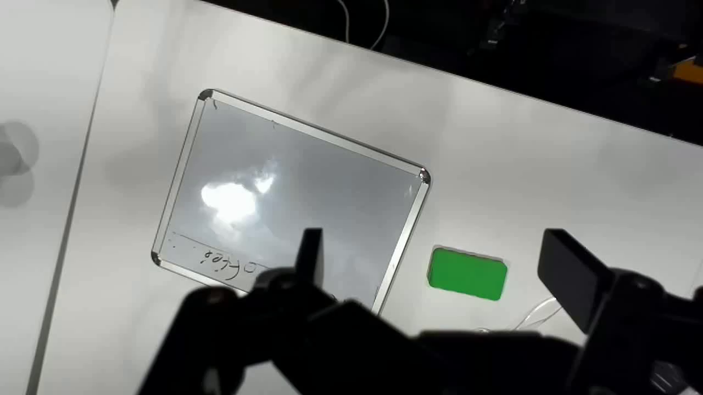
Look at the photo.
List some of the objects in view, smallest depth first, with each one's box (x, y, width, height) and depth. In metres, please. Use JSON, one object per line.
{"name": "green whiteboard eraser", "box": [428, 247, 79, 54], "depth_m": 0.571}
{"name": "small whiteboard", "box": [152, 89, 278, 223], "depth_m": 0.595}

